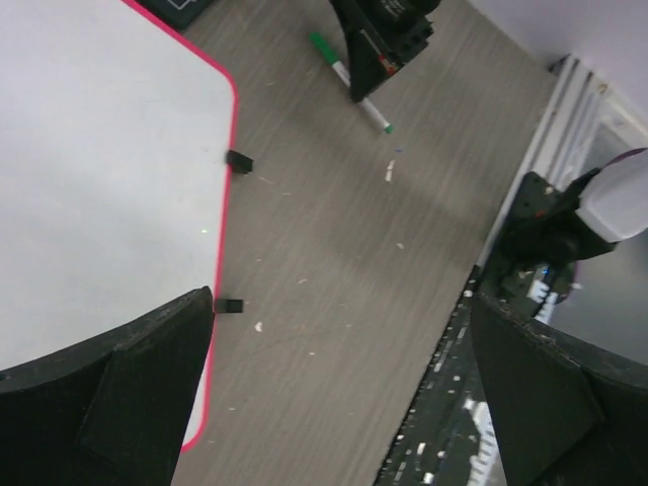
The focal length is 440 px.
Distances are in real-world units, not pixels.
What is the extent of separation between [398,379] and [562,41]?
0.539 metres

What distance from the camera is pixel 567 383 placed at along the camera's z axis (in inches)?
3.15

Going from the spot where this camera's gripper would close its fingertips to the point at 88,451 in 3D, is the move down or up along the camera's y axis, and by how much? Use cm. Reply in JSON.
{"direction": "down", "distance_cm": 1.8}

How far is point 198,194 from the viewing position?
39.3 centimetres

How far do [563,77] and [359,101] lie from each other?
347 mm

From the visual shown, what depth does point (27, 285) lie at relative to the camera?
265 millimetres

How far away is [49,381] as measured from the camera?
0.235 feet

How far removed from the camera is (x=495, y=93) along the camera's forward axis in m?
0.581

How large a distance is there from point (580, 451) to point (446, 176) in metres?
0.491

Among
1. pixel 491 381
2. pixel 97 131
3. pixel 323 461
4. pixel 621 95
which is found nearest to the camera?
pixel 491 381

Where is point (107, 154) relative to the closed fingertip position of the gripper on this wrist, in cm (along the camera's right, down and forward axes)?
(-15.5, -8.0, 16.2)

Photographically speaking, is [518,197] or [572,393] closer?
[572,393]

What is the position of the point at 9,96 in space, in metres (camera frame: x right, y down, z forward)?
(-0.177, -0.083, 0.254)

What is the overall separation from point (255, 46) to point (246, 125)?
9.3cm

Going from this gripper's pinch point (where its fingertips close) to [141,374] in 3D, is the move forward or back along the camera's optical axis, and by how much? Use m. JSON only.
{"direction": "back", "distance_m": 0.050}

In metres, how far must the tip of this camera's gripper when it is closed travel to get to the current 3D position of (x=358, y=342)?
0.343

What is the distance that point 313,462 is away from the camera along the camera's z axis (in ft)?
1.469

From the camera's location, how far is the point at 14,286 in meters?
0.259

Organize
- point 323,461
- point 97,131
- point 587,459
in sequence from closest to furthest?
point 587,459 → point 97,131 → point 323,461

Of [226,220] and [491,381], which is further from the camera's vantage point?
[226,220]

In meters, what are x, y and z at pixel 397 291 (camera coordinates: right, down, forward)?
(0.085, 0.055, 0.500)

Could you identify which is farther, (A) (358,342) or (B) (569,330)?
(B) (569,330)

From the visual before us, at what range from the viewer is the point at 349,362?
472mm

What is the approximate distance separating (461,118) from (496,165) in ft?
0.253

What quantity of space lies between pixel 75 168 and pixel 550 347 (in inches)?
11.74

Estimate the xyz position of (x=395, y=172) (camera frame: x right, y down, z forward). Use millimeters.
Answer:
(86, -84, 519)

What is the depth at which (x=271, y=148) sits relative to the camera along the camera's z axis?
0.478 meters
